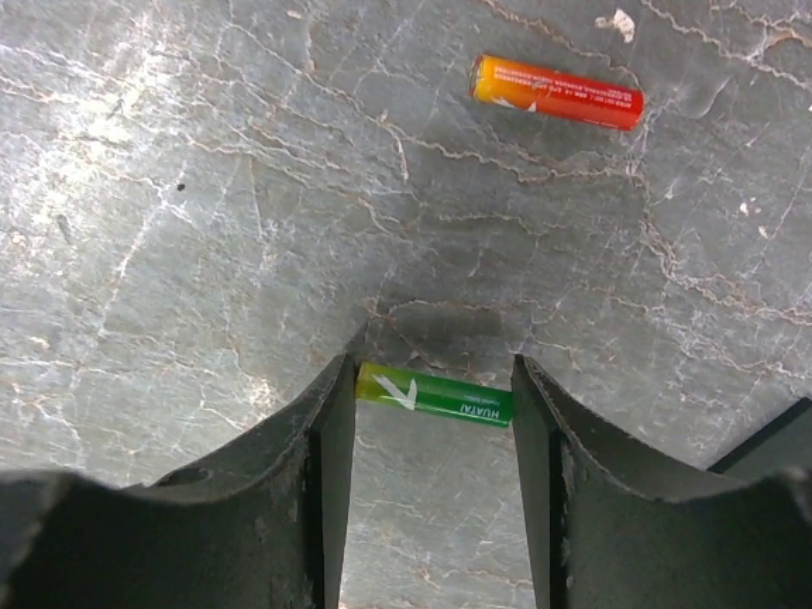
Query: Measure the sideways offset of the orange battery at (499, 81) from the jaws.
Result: Right by 1.6 cm
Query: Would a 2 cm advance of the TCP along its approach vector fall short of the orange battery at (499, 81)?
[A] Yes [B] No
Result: [A]
